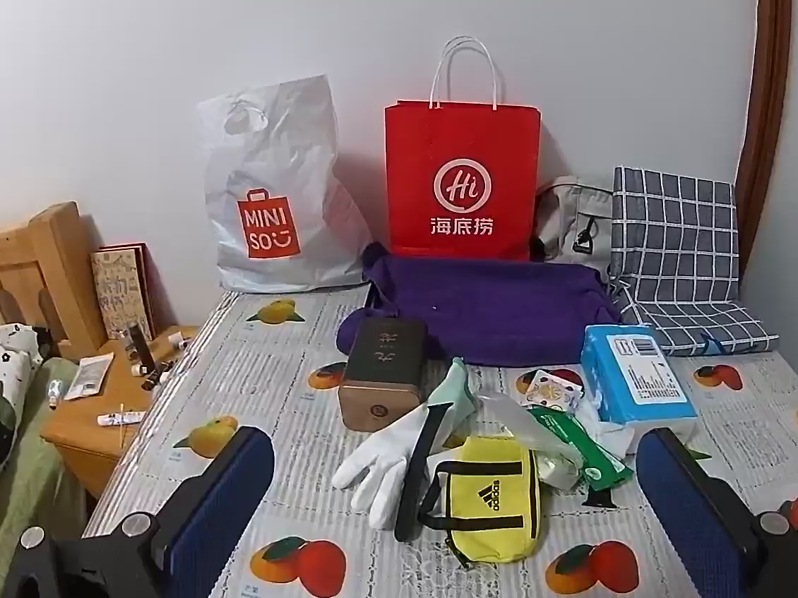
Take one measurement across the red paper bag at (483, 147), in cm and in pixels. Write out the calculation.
Real size ≈ 22.5 cm
Edges: (385, 144), (538, 150)
Apparent size = √((538 − 385)² + (150 − 144)²) = 153 px
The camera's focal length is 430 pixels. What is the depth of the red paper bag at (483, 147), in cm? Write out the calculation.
Distance from the camera = focal length × real size / apparent size = 430 × 22.5 / 153 = 63.2 cm
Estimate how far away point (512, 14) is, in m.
0.594
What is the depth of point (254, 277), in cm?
62.2
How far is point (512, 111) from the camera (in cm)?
57.7
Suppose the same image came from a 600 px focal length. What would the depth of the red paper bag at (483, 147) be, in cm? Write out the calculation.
Distance from the camera = focal length × real size / apparent size = 600 × 22.5 / 153 = 88.2 cm
